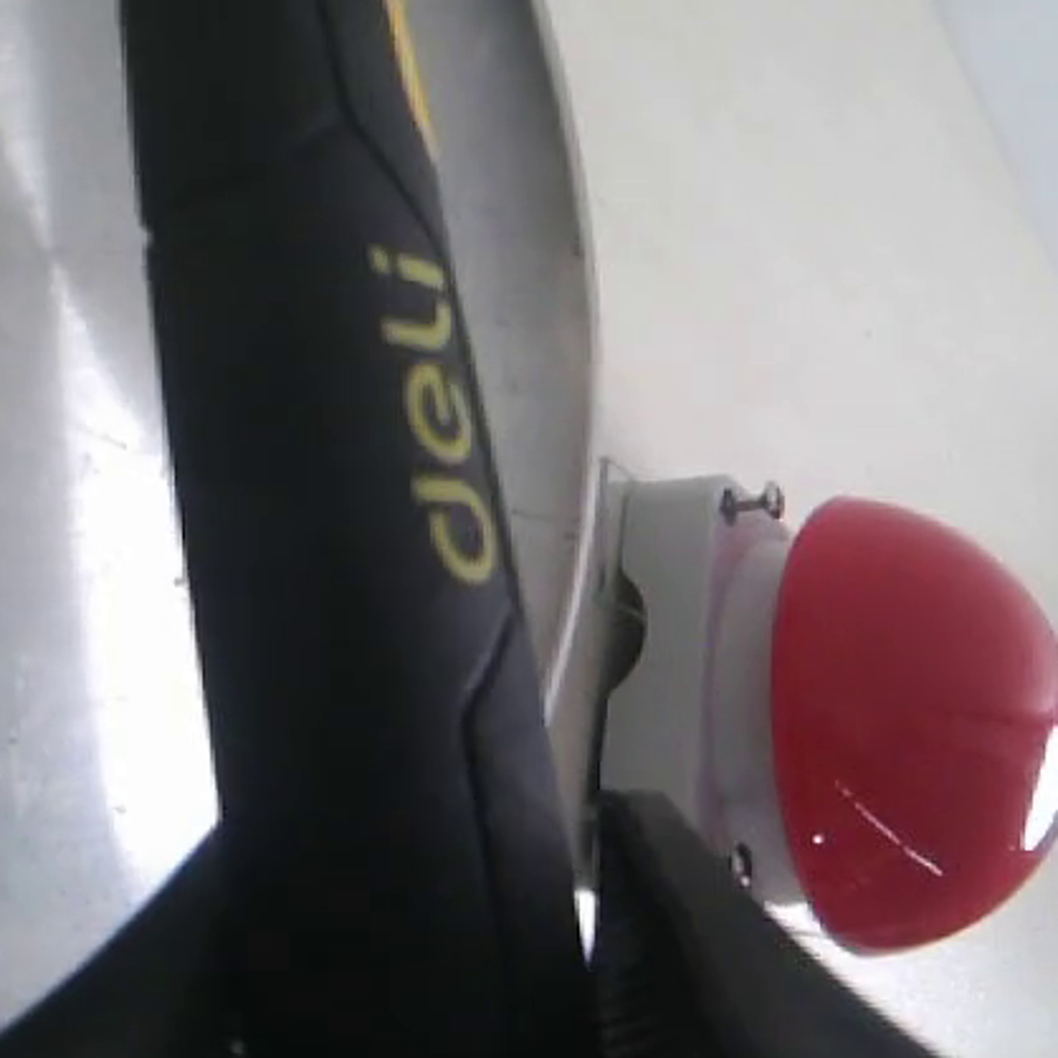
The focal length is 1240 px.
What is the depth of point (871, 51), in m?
0.406
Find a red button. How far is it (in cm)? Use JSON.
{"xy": [925, 727], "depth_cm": 22.2}
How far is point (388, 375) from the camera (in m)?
0.081
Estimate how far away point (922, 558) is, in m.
0.236
